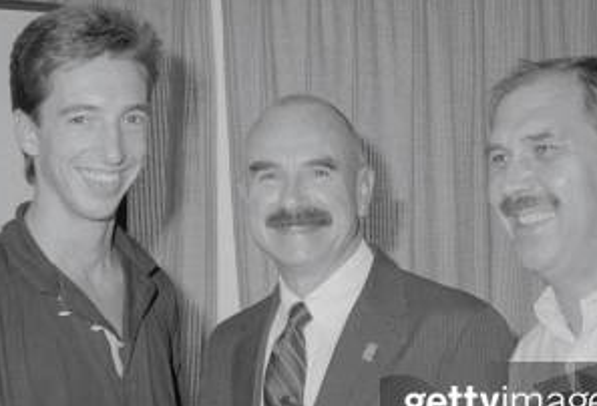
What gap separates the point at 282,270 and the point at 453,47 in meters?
0.52

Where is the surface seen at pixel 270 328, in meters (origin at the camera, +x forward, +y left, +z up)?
(1.55, 0.05, -0.22)

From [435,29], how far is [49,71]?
27.7 inches

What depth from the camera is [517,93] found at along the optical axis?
1.56m

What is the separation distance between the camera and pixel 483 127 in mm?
1612

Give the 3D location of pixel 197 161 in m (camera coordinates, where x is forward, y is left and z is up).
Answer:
(1.70, 0.19, 0.08)

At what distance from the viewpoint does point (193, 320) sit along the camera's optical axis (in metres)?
1.63

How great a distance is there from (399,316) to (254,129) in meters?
0.42

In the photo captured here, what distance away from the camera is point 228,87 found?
1.72 metres

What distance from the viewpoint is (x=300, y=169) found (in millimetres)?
1564

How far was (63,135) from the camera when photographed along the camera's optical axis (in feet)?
5.23

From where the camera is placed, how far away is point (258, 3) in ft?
6.17

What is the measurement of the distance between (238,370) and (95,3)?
28.3 inches

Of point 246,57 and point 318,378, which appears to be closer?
point 318,378

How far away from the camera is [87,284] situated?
1.56 m

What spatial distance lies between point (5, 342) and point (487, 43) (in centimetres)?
99

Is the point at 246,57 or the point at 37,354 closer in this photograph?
the point at 37,354

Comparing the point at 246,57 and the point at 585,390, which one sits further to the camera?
the point at 246,57

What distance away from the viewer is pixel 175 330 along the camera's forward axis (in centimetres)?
162

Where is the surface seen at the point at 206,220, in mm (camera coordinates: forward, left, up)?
(1720, 176, -33)

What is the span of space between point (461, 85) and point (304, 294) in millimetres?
473
